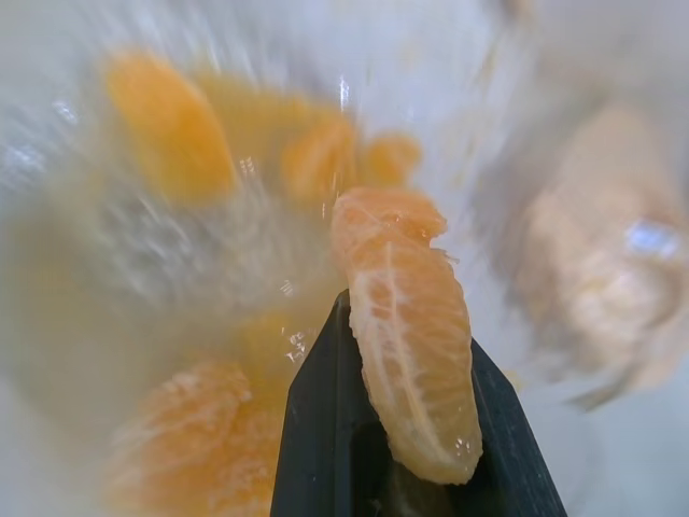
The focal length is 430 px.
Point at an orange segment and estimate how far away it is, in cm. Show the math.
Pixel: (410, 317)
Edge pixels: (359, 346), (469, 322)
Size in the image = sqrt((469 - 359)^2 + (346 - 322)^2) = 113 px
Physical size: about 1.8 cm
Distance from the camera = focal length * physical size / size in the image = 430 * 1.8 / 113 = 6.8 cm
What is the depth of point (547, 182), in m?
0.195
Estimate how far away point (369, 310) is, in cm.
6.5
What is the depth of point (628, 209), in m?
0.199
